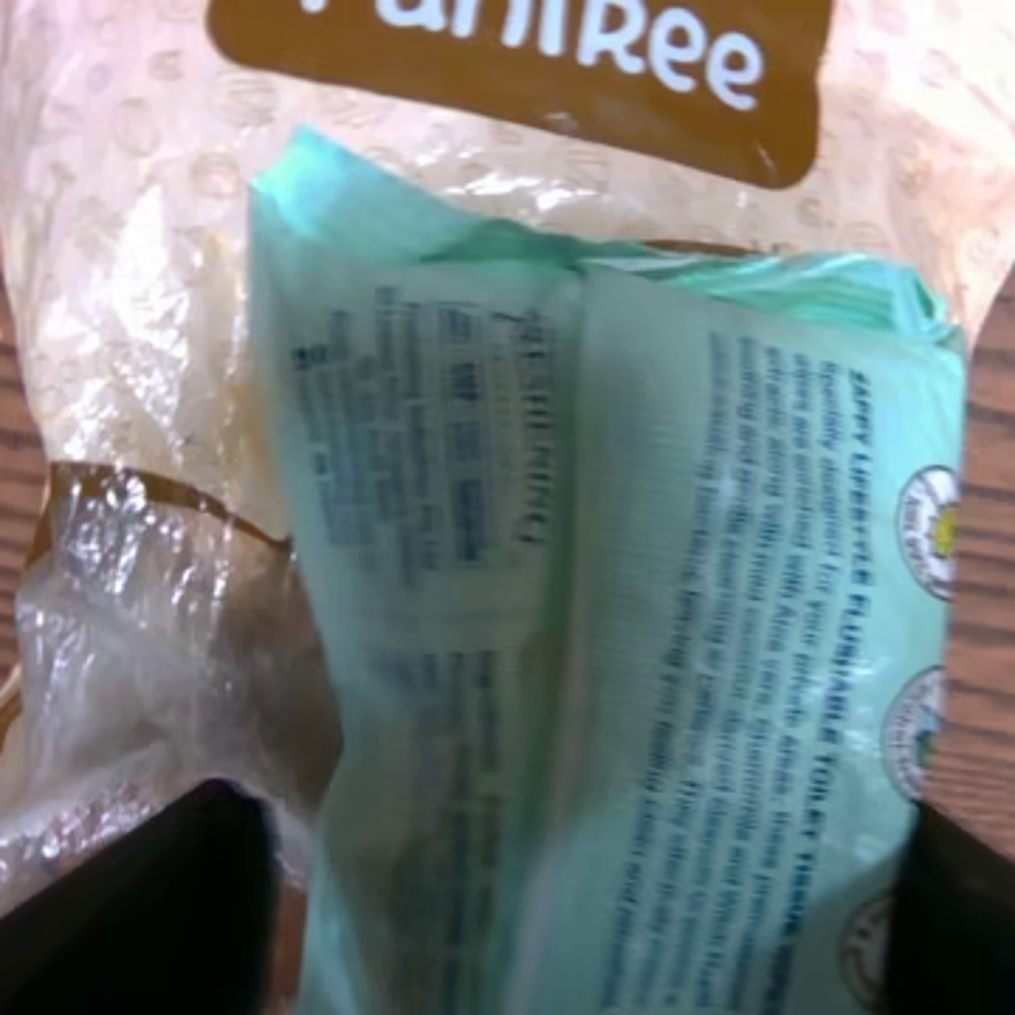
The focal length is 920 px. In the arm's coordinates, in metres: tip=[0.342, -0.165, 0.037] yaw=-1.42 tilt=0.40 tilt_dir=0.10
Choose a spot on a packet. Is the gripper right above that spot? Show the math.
Packet: at (164, 692)
Where the gripper would land: (548, 833)
Gap right in the picture ≈ -0.048 m
Gap up in the picture ≈ 0.008 m
Picture right, in the arm's axes = (cos(yaw), sin(yaw)) = (cos(-1.42), sin(-1.42)) = (0.150, -0.989)
Picture up, in the arm's axes = (-sin(yaw), cos(yaw)) = (0.989, 0.150)
Move = gap right × picture right + gap up × picture up = -0.048 × (0.150, -0.989) + 0.008 × (0.989, 0.150) = (0.001, 0.049) m
Goal = tip + move = (0.342, -0.165) + (0.001, 0.049) = (0.343, -0.116) m
Length of the move = √(0.001² + 0.049²) = 0.049 m
Lined up (within 0.02 m)? 0.049 ≥ 0.02, so no
